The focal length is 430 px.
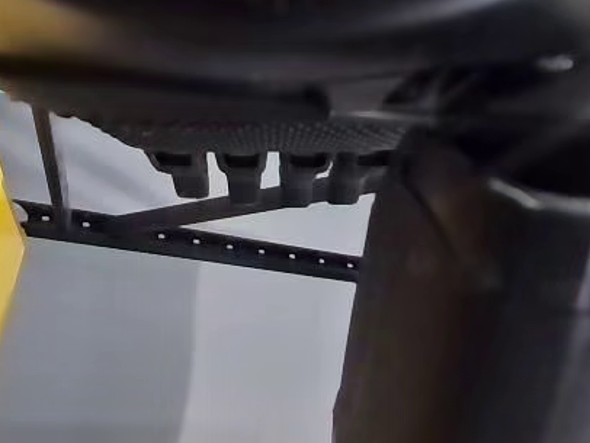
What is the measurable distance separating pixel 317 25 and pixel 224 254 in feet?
2.053

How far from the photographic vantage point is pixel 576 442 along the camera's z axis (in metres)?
0.046

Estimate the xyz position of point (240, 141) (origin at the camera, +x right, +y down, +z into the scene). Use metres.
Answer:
(-0.009, -0.012, 0.069)

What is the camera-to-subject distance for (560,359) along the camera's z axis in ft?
0.146

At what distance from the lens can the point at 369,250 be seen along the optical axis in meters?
0.065

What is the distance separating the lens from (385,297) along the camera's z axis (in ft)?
0.190

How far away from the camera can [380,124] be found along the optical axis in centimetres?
5.9

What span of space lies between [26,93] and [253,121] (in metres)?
0.029

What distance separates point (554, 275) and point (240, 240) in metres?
0.636

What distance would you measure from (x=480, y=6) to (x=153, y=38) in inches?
1.29

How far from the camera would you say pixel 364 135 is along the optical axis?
6.3 centimetres

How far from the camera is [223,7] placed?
46 mm

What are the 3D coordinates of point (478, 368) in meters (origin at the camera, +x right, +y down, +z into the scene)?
(0.020, 0.016, 0.047)

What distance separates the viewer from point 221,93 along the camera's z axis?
0.053 meters

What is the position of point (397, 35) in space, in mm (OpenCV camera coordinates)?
(10, -19, 47)

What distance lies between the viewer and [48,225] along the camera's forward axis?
1.792 ft

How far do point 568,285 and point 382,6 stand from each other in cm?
3.2
